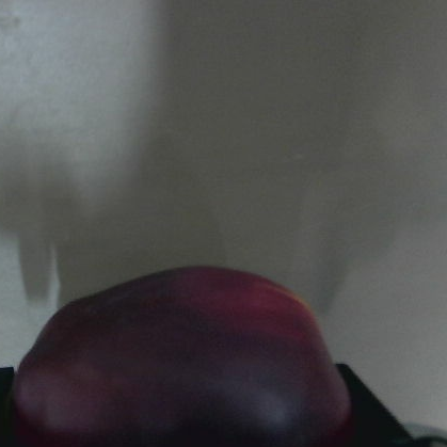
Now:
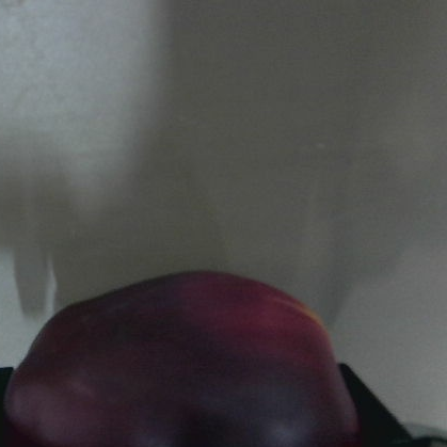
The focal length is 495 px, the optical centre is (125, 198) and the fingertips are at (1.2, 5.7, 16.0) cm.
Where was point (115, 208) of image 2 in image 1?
[108, 213]
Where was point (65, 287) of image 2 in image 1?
[68, 286]
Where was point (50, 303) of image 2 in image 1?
[54, 301]
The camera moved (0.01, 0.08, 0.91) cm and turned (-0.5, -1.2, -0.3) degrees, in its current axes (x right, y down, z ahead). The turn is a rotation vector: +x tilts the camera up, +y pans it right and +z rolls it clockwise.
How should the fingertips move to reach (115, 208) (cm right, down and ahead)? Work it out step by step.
Match in image 1: (108, 213)
Lens distortion: small
With the camera's turn undone = (108, 213) rotated by (0.5, 1.2, 0.3) degrees = (118, 209)
Shift in x = 118 - 115 = 3 px, too small to triangulate
Depth ≈ 14.7 cm
Right of the camera = (x - centre x) × depth / focal length = (115 - 125) × 14.7 / 495 = -0.3 cm
Down from the camera = (y - centre y) × depth / focal length = (208 - 198) × 14.7 / 495 = 0.3 cm
Offset = (right, down, depth) - fingertips = (-0.3, 0.3, 14.7) - (1.2, 5.7, 16.0) = (-1.5, -5.4, -1.3) cm
Is that point where the fingertips would close? no
